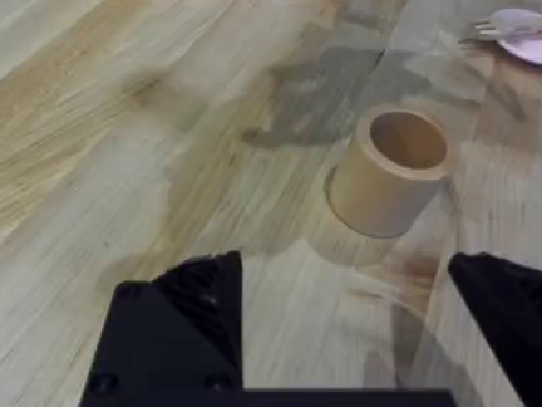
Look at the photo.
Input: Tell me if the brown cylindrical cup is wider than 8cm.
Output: No.
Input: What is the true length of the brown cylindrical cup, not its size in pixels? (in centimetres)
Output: About 7.8cm.
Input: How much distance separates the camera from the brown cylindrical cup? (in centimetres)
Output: About 24.2cm.
